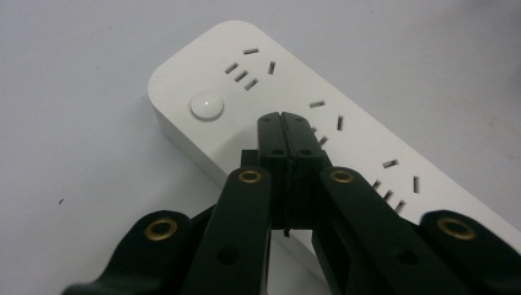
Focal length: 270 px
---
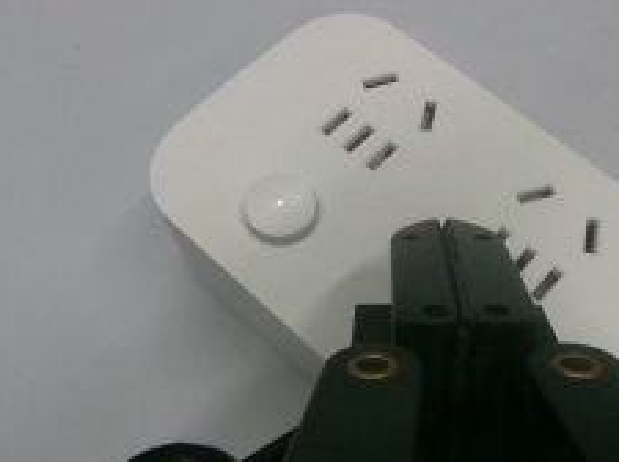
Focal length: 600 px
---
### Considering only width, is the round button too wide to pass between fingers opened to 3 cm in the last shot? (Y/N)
N.

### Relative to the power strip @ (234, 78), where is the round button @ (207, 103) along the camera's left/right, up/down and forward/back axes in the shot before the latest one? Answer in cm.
left 1.1, then down 1.4, then back 0.8

